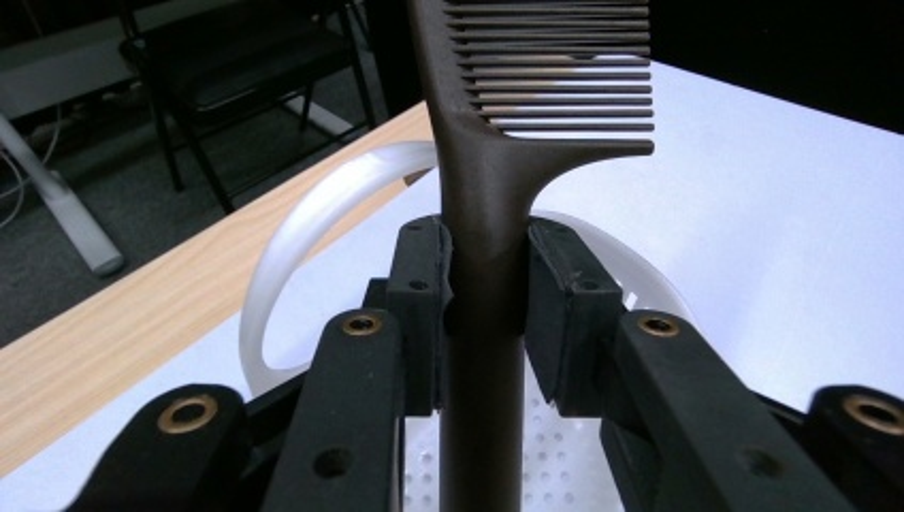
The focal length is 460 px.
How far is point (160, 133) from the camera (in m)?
1.081
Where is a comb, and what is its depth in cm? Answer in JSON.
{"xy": [536, 77], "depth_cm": 10.3}
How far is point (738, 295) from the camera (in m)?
0.258
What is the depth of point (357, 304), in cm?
25.5
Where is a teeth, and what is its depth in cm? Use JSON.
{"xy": [551, 54], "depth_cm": 10.3}
